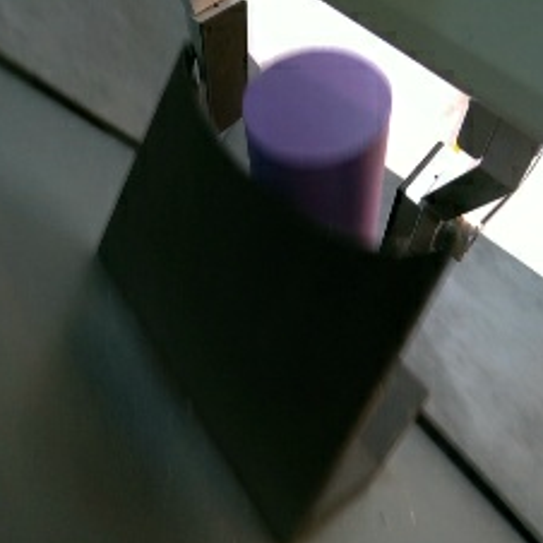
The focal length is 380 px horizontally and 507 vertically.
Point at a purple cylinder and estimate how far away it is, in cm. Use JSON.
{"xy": [315, 121], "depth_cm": 11.8}
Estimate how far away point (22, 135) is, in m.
0.204
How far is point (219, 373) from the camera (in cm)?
11.9
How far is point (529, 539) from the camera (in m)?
0.247
